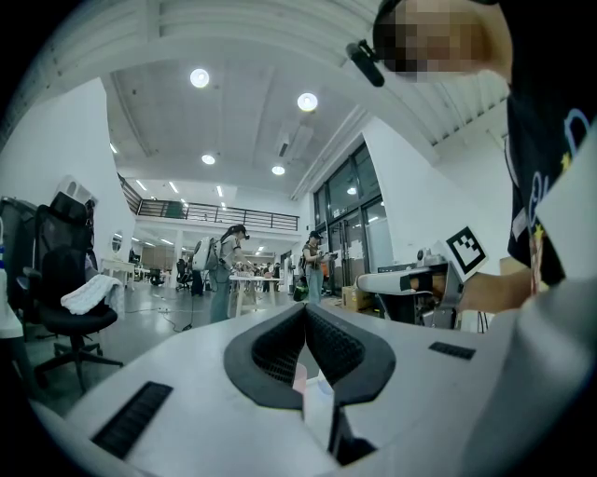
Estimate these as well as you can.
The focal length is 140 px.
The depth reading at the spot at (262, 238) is 5.93 m.
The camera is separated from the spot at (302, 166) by 5.81 m.
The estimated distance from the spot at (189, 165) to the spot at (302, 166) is 5.24 m.
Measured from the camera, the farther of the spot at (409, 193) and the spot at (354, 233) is the spot at (354, 233).
